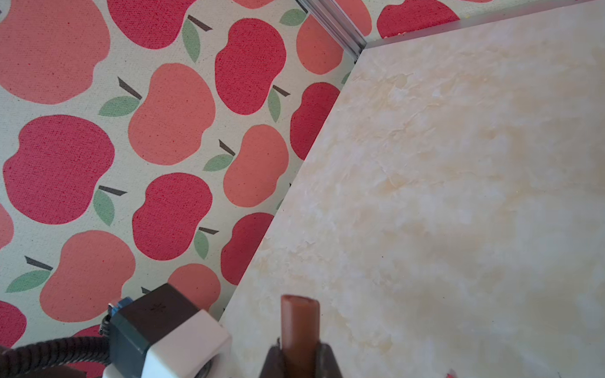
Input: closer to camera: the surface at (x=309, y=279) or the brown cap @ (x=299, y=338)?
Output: The brown cap @ (x=299, y=338).
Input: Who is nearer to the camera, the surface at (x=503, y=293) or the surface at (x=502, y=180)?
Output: The surface at (x=503, y=293).
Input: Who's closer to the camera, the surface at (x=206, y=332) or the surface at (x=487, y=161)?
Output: The surface at (x=206, y=332).
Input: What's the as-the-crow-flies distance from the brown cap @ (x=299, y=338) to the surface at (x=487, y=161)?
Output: 34.5 cm.
